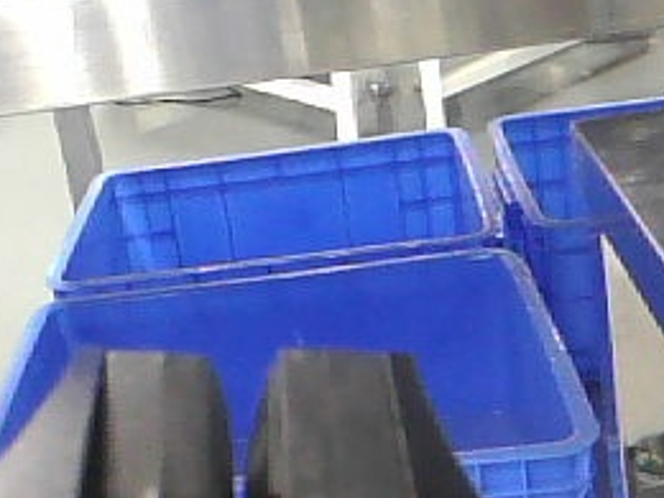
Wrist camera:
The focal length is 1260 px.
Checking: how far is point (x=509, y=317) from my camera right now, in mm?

1105 mm.

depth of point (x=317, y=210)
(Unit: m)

1.416 m.

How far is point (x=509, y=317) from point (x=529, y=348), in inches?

2.9 in.

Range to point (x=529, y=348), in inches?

40.7 in.

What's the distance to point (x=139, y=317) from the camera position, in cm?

110.9 cm.

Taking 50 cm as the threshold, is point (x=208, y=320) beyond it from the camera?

Yes.

